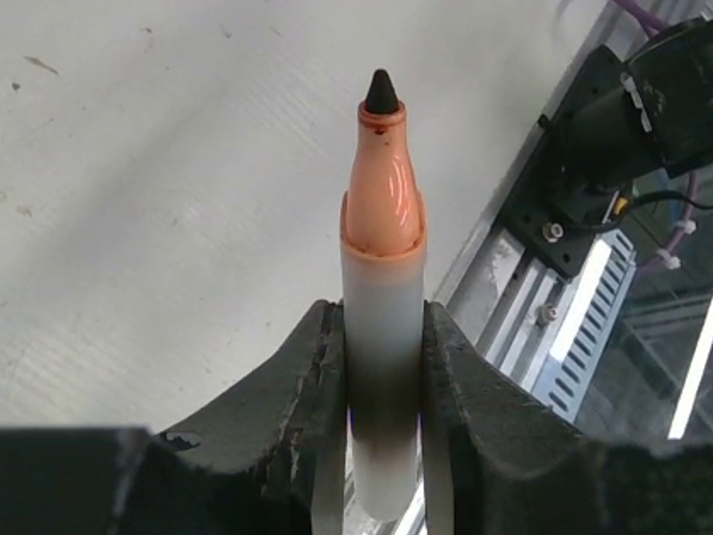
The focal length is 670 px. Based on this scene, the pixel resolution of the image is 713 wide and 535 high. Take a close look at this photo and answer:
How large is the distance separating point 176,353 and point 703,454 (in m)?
0.304

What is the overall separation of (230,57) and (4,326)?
17.8cm

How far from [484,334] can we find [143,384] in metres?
0.201

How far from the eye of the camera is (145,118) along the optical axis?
335 millimetres

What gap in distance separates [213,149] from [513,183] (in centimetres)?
20.3

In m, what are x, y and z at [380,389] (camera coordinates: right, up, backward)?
(0.005, -0.022, -0.125)

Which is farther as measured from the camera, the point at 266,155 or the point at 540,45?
the point at 540,45

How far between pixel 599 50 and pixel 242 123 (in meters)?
0.310

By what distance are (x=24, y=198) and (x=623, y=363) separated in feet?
1.248

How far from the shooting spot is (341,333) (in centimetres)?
12.3

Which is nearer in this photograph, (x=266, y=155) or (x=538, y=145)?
(x=266, y=155)

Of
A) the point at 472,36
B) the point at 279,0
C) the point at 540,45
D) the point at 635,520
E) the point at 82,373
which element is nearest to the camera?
the point at 635,520

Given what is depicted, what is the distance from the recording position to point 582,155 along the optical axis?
44.5 cm

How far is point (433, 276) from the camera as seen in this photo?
0.397m

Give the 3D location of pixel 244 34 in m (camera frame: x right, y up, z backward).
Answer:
(-0.063, 0.131, -0.371)

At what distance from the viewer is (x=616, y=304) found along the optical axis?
466 millimetres

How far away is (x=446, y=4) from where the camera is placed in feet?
1.479

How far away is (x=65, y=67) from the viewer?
12.66 inches

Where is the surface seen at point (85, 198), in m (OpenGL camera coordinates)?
(-0.126, 0.032, -0.314)

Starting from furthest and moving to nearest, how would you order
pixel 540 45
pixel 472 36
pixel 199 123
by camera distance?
1. pixel 540 45
2. pixel 472 36
3. pixel 199 123

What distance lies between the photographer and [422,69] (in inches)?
16.84

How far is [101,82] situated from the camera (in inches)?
12.91

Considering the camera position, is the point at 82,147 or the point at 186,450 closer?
the point at 186,450
